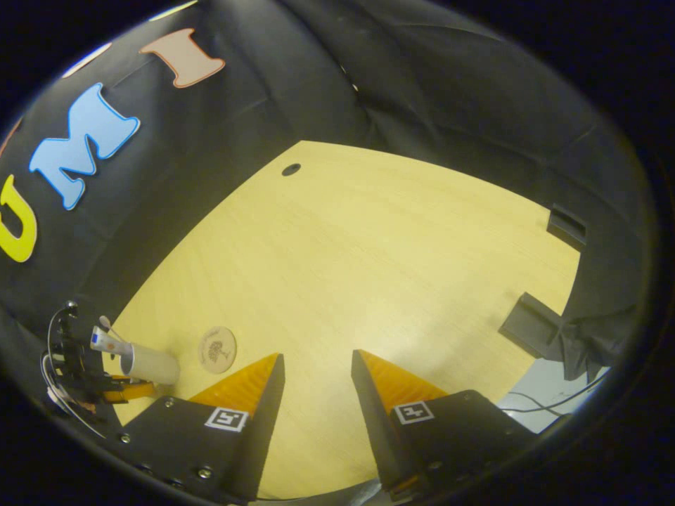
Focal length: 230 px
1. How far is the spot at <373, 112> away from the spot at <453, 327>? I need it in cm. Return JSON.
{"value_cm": 75.7}
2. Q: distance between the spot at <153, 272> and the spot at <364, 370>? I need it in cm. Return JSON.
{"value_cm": 77.1}
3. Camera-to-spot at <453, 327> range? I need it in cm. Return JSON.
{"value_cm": 21.5}
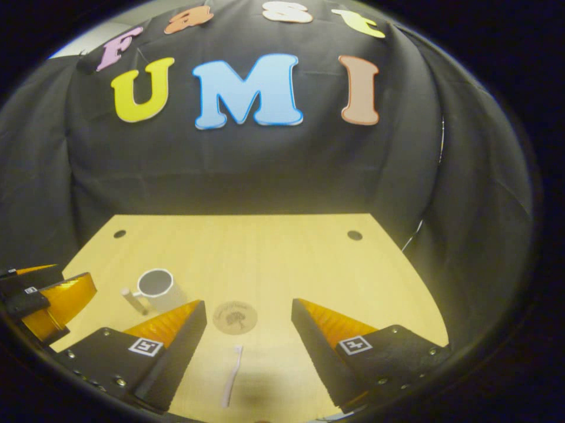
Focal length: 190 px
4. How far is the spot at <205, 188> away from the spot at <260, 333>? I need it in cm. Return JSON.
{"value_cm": 58.1}
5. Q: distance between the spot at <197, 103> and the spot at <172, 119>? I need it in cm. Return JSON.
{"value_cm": 11.0}
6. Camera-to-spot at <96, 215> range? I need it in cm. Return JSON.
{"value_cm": 58.9}
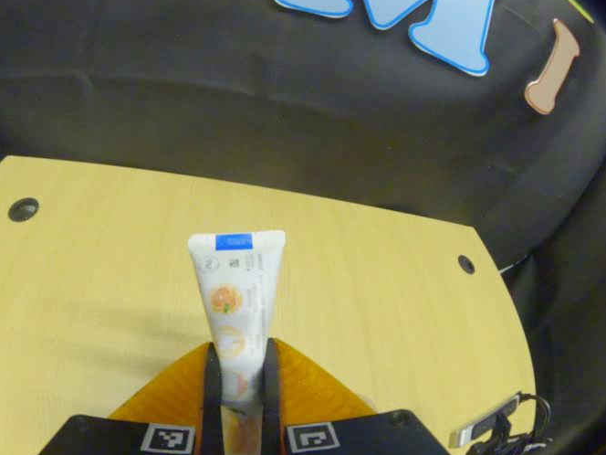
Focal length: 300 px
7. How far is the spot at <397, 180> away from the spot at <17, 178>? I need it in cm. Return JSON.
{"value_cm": 79.5}
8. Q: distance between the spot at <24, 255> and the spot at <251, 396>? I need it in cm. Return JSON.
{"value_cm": 40.8}
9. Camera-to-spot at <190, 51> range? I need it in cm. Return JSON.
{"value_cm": 35.9}
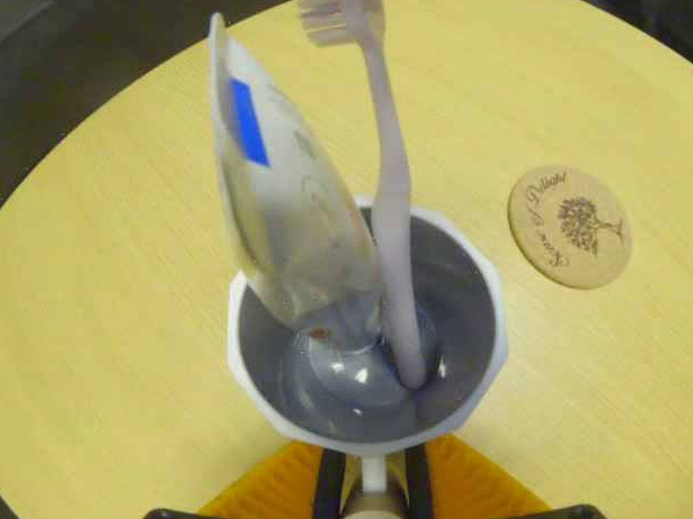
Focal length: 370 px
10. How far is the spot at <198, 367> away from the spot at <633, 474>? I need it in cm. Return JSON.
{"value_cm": 28.9}
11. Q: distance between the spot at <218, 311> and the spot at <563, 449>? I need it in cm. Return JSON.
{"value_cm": 22.2}
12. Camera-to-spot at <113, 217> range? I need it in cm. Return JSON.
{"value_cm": 22.4}
